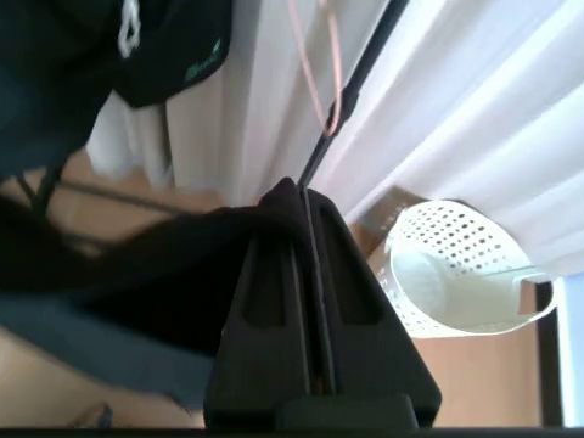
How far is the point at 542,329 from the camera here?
56.77 inches

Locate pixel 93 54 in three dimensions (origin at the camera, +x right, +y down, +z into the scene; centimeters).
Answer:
(-29.2, -24.2, 56.0)

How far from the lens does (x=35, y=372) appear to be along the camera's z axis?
1062mm

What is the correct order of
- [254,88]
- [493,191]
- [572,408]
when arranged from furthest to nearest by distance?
[572,408] > [493,191] > [254,88]

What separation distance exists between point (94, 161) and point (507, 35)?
3.804 feet

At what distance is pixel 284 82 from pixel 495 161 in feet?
1.773

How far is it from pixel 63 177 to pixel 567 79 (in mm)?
1400

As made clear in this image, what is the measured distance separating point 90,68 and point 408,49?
58.5cm

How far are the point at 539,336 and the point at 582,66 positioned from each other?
3.525ft

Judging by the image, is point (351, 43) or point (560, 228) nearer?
point (351, 43)

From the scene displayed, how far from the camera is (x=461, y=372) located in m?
1.363

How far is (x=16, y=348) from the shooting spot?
1.072m

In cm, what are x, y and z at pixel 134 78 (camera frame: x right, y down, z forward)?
(-26.6, -23.7, 65.0)

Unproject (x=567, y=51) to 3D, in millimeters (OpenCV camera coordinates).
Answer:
(465, -283, 695)

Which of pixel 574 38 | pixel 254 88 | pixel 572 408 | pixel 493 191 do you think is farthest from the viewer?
pixel 572 408

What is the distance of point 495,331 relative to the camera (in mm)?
1117

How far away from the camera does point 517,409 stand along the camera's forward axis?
1356mm

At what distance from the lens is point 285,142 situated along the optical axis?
1.107 m

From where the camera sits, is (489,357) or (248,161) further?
(489,357)

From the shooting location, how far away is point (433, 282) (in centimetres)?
142.9

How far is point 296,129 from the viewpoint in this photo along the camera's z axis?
40.60 inches

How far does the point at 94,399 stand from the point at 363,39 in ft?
3.716

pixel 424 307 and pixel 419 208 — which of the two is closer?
pixel 419 208
